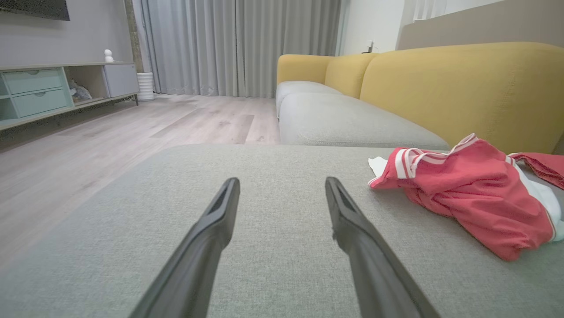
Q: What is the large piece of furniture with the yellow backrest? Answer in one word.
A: Sofa
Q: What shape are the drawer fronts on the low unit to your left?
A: Rectangular
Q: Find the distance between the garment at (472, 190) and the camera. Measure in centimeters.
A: It's 24.5 cm away.
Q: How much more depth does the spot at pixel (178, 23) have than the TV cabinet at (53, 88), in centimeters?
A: Just about 162.8 cm.
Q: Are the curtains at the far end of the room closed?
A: Yes, they are.
